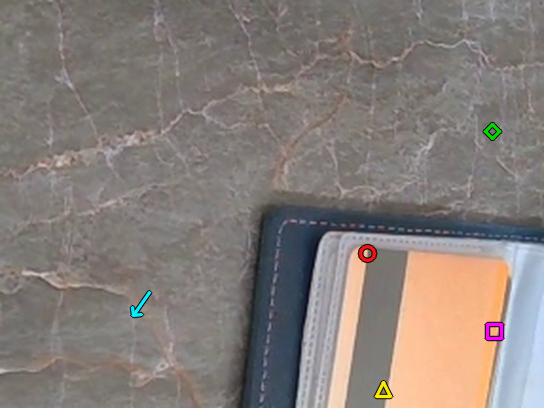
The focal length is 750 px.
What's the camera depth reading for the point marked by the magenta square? approximately 21.0 cm
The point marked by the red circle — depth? approximately 18.6 cm
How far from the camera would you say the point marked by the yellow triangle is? approximately 19.3 cm
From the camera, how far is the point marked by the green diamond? approximately 21.6 cm
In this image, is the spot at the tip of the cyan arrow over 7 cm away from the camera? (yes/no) yes
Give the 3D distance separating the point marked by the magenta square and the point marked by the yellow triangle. approximately 3.9 cm
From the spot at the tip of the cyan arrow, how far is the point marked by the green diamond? approximately 11.4 cm
